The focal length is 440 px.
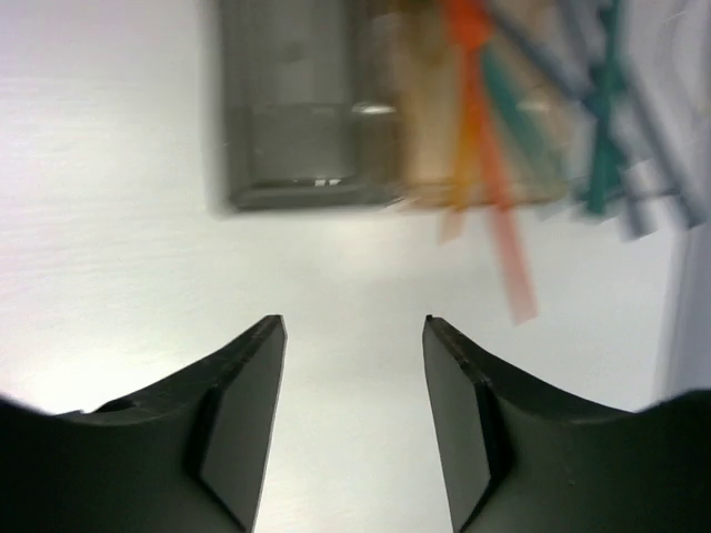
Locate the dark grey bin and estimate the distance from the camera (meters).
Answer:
[294, 122], 0.243 meters

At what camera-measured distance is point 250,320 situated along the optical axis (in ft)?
0.860

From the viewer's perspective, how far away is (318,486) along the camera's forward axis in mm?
297

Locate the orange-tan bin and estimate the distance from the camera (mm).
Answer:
[429, 144], 260 mm

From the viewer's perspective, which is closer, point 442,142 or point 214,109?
point 214,109

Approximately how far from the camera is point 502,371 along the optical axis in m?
0.093

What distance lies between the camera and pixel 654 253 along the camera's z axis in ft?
1.018

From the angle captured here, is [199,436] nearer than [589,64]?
Yes

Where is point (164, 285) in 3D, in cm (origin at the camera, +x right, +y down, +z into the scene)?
(-10.6, 1.2, 24.8)

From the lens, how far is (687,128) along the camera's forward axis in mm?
297

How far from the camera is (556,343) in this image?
0.310 meters

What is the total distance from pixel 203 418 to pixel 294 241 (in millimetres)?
186

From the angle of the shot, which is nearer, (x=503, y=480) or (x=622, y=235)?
(x=503, y=480)

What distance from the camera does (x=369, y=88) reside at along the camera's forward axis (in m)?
0.246

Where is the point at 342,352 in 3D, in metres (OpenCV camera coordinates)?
(-0.006, 0.056, 0.279)

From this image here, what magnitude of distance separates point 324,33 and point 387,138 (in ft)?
0.214

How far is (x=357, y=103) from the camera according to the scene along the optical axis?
247 millimetres

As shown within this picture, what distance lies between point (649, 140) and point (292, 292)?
256 mm

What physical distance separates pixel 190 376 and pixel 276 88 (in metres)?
0.188
